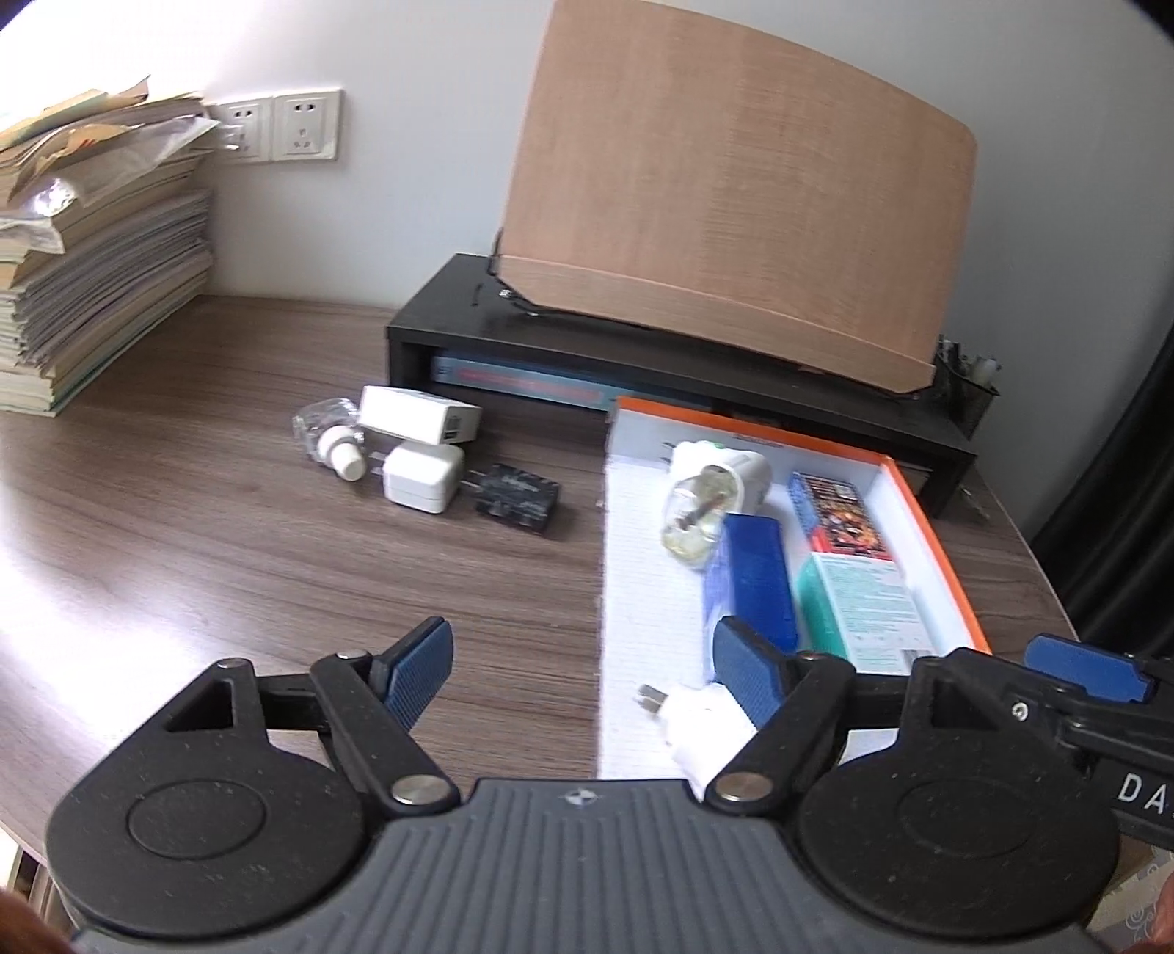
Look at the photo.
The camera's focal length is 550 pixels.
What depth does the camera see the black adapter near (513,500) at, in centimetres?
About 32.3 cm.
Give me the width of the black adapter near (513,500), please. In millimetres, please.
About 36 mm.
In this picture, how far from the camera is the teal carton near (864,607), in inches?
About 11.1 in.
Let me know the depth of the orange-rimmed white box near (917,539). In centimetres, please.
About 33.9 cm.
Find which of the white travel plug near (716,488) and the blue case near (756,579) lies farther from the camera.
The white travel plug.
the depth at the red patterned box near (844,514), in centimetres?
About 36.9 cm.
